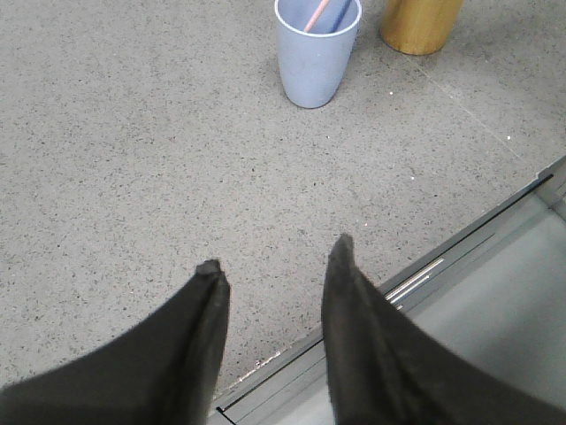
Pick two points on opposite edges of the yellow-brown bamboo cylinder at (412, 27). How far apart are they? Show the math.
Physical size ≈ 7.9 cm
Edge pixels: (380, 27), (452, 27)
Apparent size = 452 - 380 = 72 px
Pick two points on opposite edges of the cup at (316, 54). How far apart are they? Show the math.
Physical size ≈ 6.8 cm
Edge pixels: (278, 54), (349, 54)
Apparent size = 349 - 278 = 71 px
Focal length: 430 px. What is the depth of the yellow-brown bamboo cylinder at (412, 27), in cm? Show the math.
Distance from the camera = focal length × physical size / apparent size = 430 × 7.9 / 72 = 47.2 cm
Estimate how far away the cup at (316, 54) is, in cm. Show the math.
Distance from the camera = focal length × physical size / apparent size = 430 × 6.8 / 71 = 41.2 cm
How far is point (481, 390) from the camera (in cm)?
6.5
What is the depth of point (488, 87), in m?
0.489
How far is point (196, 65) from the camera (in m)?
0.502
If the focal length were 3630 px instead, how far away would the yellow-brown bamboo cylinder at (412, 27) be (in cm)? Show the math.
Distance from the camera = focal length × physical size / apparent size = 3630 × 7.9 / 72 = 398.3 cm
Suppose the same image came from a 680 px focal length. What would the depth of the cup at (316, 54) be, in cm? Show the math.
Distance from the camera = focal length × physical size / apparent size = 680 × 6.8 / 71 = 65.1 cm
